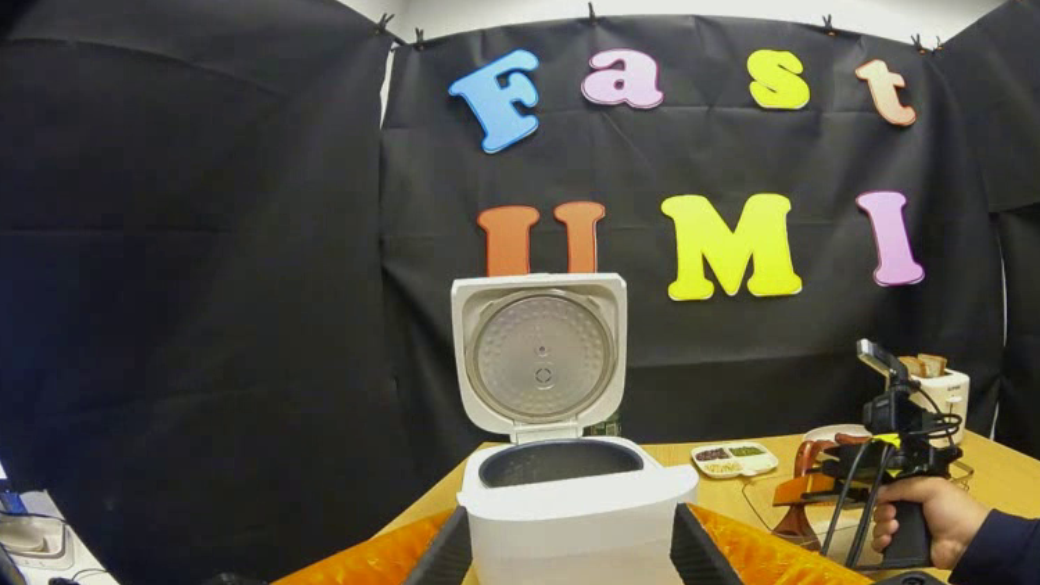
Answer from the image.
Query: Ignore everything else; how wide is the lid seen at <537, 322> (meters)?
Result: 0.216 meters
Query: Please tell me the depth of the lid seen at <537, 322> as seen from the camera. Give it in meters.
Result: 0.548 meters
